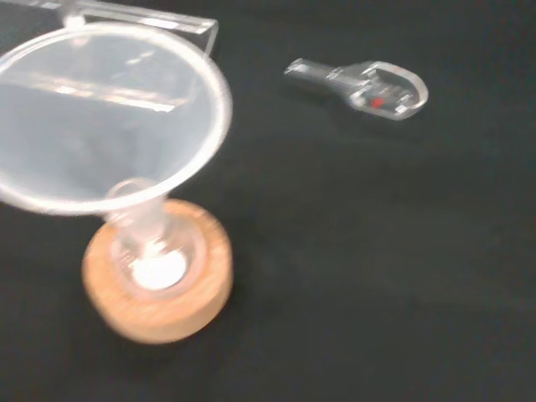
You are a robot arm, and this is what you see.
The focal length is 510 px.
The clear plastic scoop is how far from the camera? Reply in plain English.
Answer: The clear plastic scoop sits about 391 mm away.
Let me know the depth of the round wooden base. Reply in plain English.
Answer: Estimated at 275 mm.
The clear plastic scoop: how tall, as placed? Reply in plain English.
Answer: It's 23 mm tall.
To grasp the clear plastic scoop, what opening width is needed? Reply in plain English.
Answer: That'd be about 32 mm.
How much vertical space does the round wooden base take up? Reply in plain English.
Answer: I'd say 31 mm.
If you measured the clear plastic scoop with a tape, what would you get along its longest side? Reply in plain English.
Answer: I'd guess 109 mm.
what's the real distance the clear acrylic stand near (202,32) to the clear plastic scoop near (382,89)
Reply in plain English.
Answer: Looks like 156 mm.
